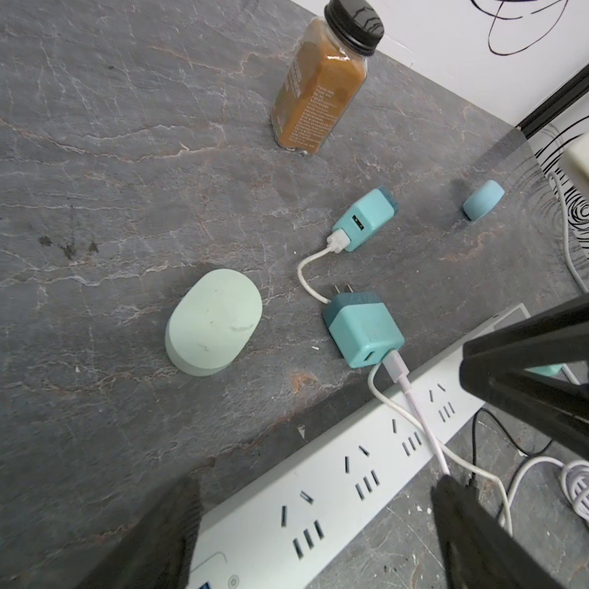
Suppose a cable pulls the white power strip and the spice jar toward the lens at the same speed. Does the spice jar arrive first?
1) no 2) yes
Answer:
1)
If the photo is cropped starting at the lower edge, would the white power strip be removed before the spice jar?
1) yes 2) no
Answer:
1)
